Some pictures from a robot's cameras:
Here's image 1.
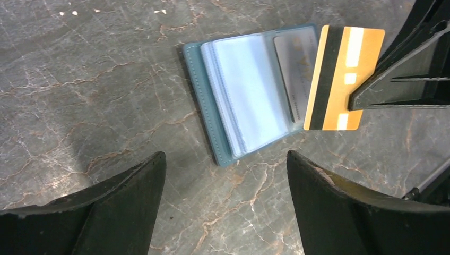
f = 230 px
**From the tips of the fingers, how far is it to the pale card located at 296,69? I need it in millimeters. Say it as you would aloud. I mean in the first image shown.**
One hundred twenty-nine millimetres

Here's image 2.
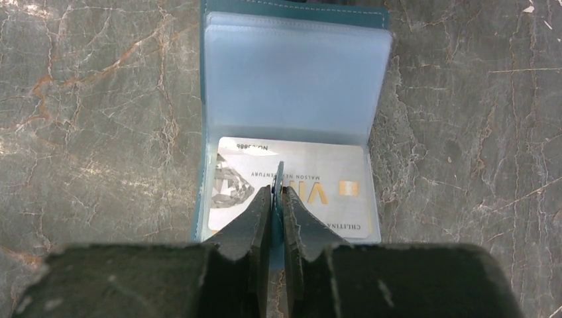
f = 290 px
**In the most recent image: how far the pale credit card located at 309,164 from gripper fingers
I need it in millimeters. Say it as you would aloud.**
Twenty-seven millimetres

